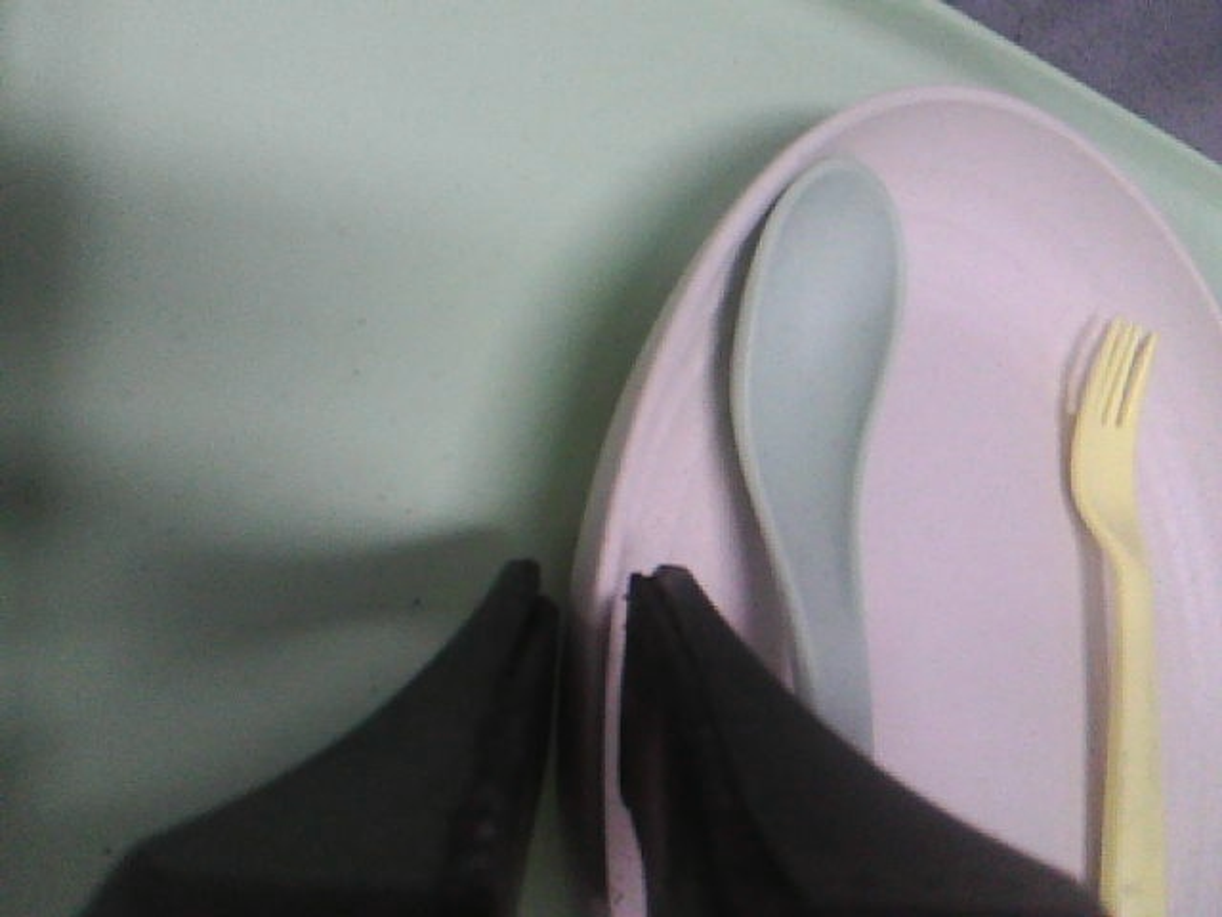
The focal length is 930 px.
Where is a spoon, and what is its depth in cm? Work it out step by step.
Pixel: (825, 277)
Opposite edges: (794, 672), (828, 159)
Span in the image = sqrt((828 - 794)**2 + (672 - 159)**2) = 514 px
Real span ~ 8.8 cm
Distance = focal length * real span / span in the image = 930 * 8.8 / 514 = 15.9 cm
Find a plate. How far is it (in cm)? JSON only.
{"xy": [1033, 243], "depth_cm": 21.2}
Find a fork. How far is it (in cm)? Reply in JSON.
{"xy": [1104, 430], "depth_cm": 22.6}
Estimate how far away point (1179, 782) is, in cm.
22.6
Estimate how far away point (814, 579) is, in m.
0.16
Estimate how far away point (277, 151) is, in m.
0.12
